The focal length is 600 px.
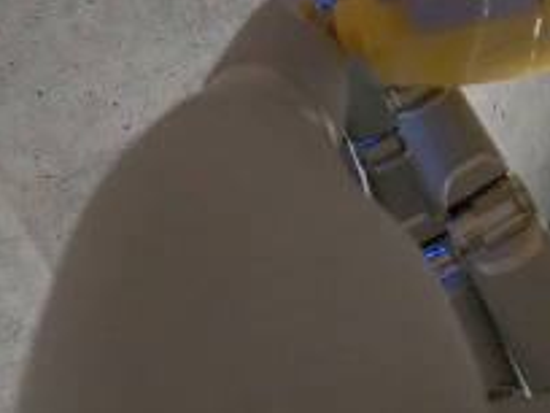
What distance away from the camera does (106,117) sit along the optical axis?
95.2 centimetres

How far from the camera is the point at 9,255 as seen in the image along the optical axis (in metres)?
0.870

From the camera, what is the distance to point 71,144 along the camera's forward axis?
0.917 meters

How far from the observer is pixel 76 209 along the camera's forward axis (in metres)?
0.930

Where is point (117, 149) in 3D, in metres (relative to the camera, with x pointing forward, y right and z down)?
(0.968, -0.238, -0.077)

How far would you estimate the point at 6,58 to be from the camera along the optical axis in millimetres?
845

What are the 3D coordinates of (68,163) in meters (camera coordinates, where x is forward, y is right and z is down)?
(0.917, -0.294, -0.054)

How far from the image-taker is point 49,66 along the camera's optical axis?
0.885m

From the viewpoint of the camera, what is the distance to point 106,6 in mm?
935

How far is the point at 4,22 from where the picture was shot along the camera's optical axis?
0.839 m

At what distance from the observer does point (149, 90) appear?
3.275ft

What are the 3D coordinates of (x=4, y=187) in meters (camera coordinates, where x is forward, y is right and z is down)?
(0.856, -0.359, -0.020)

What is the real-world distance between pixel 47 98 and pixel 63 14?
0.360ft
